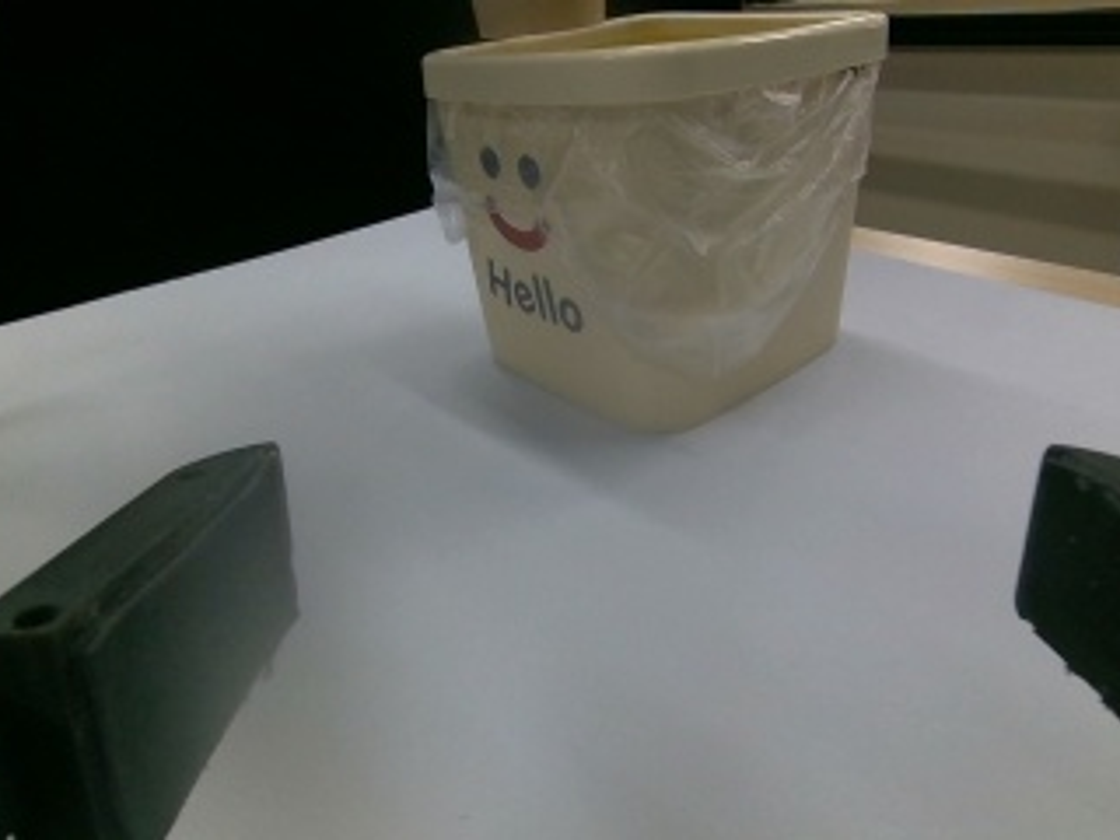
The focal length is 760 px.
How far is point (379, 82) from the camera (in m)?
0.885
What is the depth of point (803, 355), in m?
0.356
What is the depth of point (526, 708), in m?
0.207
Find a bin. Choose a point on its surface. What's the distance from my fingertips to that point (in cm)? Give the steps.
Where the fingertips would meet: at (643, 463), depth ≈ 11.2 cm
Bin: at (649, 138), depth ≈ 25.6 cm
Forward = object depth − fingertip depth = 25.6 − 11.2 = 14.4 cm
Right of the fingertips ≈ 1.3 cm
Down from the fingertips ≈ -10.1 cm
Total distance = √(forward² + right² + down²) = √(14.4² + 1.3² + (-10.1)²) = 17.6 cm
